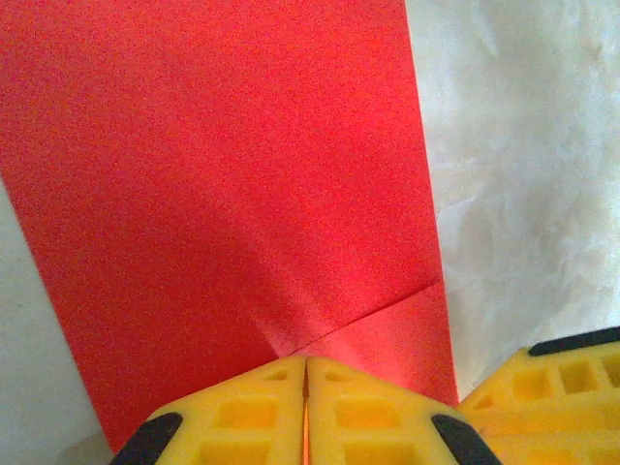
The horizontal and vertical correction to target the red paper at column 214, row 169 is 20 mm left and 49 mm up.
